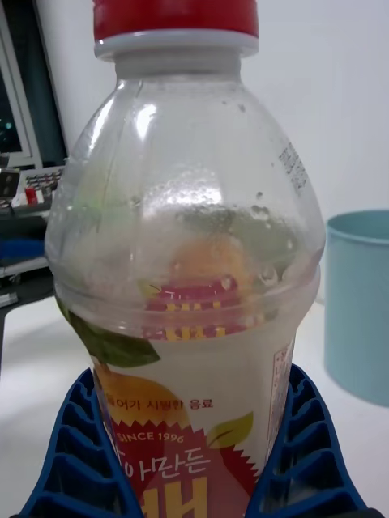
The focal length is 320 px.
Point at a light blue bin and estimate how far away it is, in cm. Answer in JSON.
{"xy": [356, 261], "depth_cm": 36.1}
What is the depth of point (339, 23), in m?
0.48
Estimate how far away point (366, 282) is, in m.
0.36
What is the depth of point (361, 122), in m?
0.49
